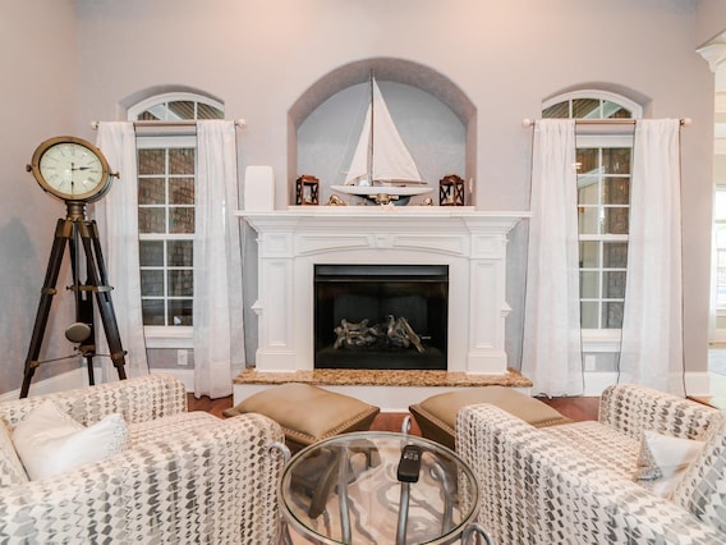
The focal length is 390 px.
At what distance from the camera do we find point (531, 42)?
3.05m

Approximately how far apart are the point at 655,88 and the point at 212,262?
3731 millimetres

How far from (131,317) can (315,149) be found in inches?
80.5

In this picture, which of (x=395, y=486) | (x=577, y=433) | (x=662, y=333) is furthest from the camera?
(x=662, y=333)

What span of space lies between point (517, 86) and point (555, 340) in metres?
2.00

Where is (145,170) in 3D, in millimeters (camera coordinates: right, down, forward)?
(-1870, -872, 3383)

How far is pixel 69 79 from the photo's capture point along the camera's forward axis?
10.3 feet

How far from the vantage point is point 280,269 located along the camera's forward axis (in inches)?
117

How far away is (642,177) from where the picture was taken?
2.96 m

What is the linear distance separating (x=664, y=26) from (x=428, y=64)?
187cm

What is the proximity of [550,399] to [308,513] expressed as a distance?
2571 millimetres

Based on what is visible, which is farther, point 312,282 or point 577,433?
point 312,282

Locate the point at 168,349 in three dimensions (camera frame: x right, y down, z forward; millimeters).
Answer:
(-1631, 648, 3295)

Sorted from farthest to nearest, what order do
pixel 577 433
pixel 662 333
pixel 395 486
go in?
pixel 662 333
pixel 577 433
pixel 395 486

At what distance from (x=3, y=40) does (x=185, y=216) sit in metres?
1.56

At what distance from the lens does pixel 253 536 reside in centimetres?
126

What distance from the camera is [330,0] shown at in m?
3.07

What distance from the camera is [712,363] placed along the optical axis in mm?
4153

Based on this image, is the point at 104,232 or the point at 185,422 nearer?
the point at 185,422

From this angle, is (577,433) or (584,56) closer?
(577,433)

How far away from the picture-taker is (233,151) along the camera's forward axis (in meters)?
3.07

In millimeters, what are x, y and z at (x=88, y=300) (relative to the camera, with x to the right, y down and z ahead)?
(-1826, 183, 2630)

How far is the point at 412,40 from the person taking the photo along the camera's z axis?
3.04 m
